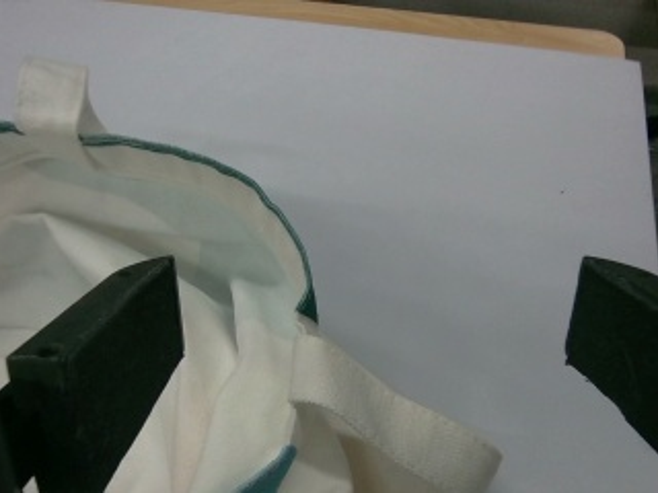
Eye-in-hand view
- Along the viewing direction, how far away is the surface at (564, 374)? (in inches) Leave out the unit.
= 8.8
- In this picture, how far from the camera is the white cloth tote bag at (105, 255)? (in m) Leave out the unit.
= 0.215
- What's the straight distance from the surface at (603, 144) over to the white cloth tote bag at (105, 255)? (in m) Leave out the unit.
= 0.328
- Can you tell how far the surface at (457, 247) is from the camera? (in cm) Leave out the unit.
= 27.4
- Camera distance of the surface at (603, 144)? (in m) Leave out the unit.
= 0.314
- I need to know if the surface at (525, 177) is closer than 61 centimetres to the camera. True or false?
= true
